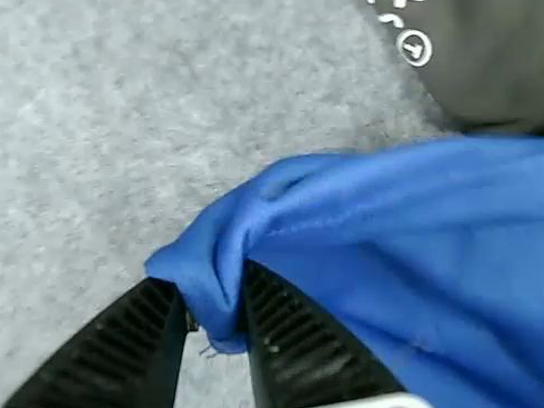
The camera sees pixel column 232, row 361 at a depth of 24.0 cm.
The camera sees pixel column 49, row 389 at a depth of 8.3 cm.
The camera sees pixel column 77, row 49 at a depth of 17.2 cm.
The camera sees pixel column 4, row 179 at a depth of 19.2 cm.
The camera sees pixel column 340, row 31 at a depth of 17.6 cm.
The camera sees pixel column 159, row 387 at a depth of 9.7 cm.
